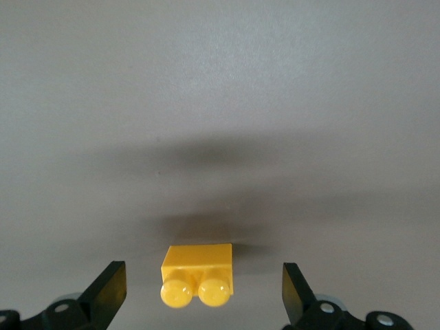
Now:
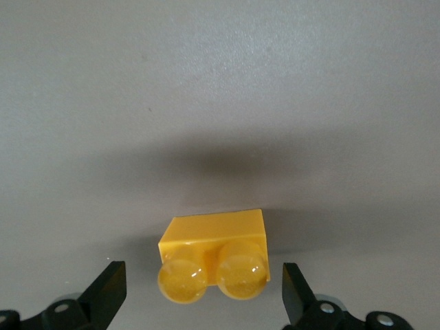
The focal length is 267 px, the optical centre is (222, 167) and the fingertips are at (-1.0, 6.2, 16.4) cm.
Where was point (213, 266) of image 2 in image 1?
[197, 284]
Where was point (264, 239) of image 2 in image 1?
[231, 267]
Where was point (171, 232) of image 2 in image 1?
[169, 258]
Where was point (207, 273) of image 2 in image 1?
[193, 289]
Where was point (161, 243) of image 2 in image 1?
[162, 266]
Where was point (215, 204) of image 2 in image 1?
[200, 238]
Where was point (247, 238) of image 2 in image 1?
[220, 266]
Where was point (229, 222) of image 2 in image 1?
[209, 253]
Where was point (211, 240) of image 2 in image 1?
[196, 267]
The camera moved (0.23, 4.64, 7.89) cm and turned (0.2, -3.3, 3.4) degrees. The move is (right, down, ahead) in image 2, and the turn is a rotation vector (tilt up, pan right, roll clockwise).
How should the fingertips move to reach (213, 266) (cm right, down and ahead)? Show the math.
Match in image 1: (197, 284)
Lens distortion: small
Without the rotation = (197, 284) rotated by (-0.2, 3.3, -3.4) degrees = (219, 286)
Parallax in y = 286 - 266 = 20 px
Pixels from centre = 286 - 167 = 119 px
Depth = (focal length * move down - pixels from centre * move ahead) / parallax = (267 * 4.64 - 119 * 7.89) / 20 = (1238.88 - 938.91) / 20 = 299.97 / 20 = 15.0 cm
Right of the camera = (x - centre x) * depth / focal length = (213 - 222) * 15.0 / 267 = -0.5 cm
Down from the camera = (y - centre y) * depth / focal length = (266 - 167) * 15.0 / 267 = 5.6 cm
Offset = (right, down, depth) - fingertips = (-0.5, 5.6, 15.0) - (-1.0, 6.2, 16.4) = (0.5, -0.6, -1.4) cm
Between the fingers? yes
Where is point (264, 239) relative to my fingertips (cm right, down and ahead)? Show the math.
Match in image 1: (231, 267)
Lens distortion: small
Without the rotation = (231, 267) rotated by (-0.2, 3.3, -3.4) degrees = (252, 267)
Parallax in y = 267 - 239 = 28 px
Pixels from centre = 267 - 167 = 100 px
Depth = (focal length * move down - pixels from centre * move ahead) / parallax = (267 * 4.64 - 100 * 7.89) / 28 = (1238.88 - 789) / 28 = 449.88 / 28 = 16.1 cm
Right of the camera = (x - centre x) * depth / focal length = (264 - 222) * 16.1 / 267 = 2.5 cm
Down from the camera = (y - centre y) * depth / focal length = (239 - 167) * 16.1 / 267 = 4.3 cm
Offset = (right, down, depth) - fingertips = (2.5, 4.3, 16.1) - (-1.0, 6.2, 16.4) = (3.5, -1.9, -0.3) cm
Between the fingers? no
